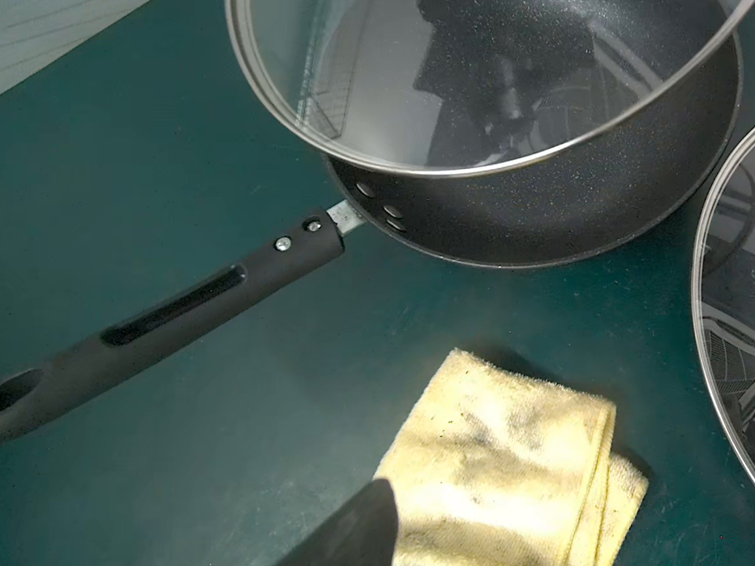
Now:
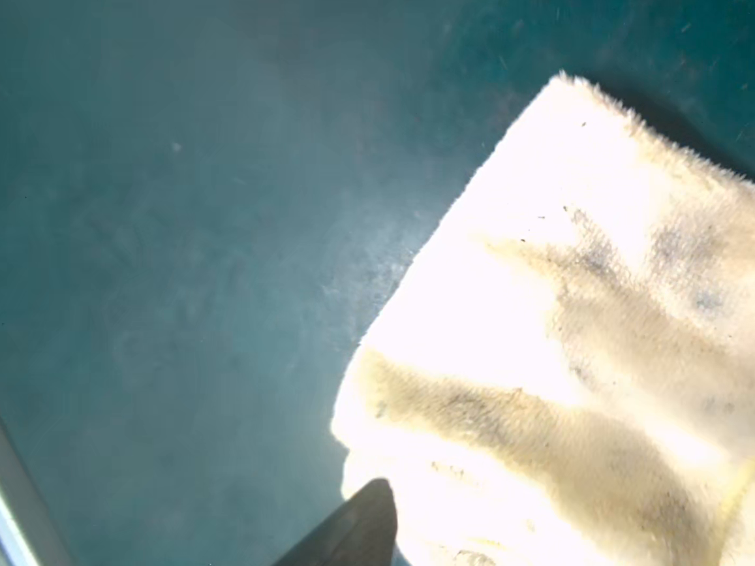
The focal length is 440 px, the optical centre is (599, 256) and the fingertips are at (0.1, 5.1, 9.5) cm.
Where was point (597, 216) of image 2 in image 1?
[478, 415]
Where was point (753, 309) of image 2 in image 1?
[555, 444]
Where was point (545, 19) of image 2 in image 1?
[446, 320]
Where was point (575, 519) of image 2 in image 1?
out of view
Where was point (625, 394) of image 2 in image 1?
[500, 505]
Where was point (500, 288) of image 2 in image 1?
[430, 465]
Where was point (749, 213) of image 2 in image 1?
[550, 397]
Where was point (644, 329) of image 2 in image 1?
[507, 468]
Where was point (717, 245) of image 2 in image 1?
[537, 416]
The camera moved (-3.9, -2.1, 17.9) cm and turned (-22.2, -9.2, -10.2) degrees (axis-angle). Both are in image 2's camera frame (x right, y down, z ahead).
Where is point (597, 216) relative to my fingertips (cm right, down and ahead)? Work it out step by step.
Same point in image 1: (478, 415)
Lens distortion: small
Corrected for the turn = (478, 415) rotated by (22.2, 9.2, 10.2) degrees = (547, 221)
Disparity in x = 547 - 597 = -50 px
Pixels from centre = 547 - 599 = -52 px
Depth = (focal length · move right - pixels from centre · move ahead) / disparity = (440 · (-3.9) - (-52) · 17.9) / (-50) = (-1716 - (-930.8)) / (-50) = -785.2 / (-50) = 15.7 cm
Right of the camera = (x - centre x) · depth / focal length = (597 - 599) · 15.7 / 440 = -0.1 cm
Down from the camera = (y - centre y) · depth / focal length = (216 - 256) · 15.7 / 440 = -1.4 cm
Offset = (right, down, depth) - fingertips = (-0.1, -1.4, 15.7) - (0.1, 5.1, 9.5) = (-0.2, -6.5, 6.2) cm
Is that point where the fingertips would close? no
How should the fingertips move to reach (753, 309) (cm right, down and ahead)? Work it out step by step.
Same point in image 1: (555, 444)
Lens distortion: small
Corrected for the turn = (555, 444) rotated by (22.2, 9.2, 10.2) degrees = (612, 260)
Disparity in x = 612 - 753 = -141 px
Pixels from centre = 612 - 599 = 13 px
Depth = (focal length · move right - pixels from centre · move ahead) / disparity = (440 · (-3.9) - 13 · 17.9) / (-141) = (-1716 - 232.7) / (-141) = -1948.7 / (-141) = 13.8 cm
Right of the camera = (x - centre x) · depth / focal length = (753 - 599) · 13.8 / 440 = 4.8 cm
Down from the camera = (y - centre y) · depth / focal length = (309 - 256) · 13.8 / 440 = 1.7 cm
Offset = (right, down, depth) - fingertips = (4.8, 1.7, 13.8) - (0.1, 5.1, 9.5) = (4.7, -3.4, 4.3) cm
Is that point where the fingertips would close? no
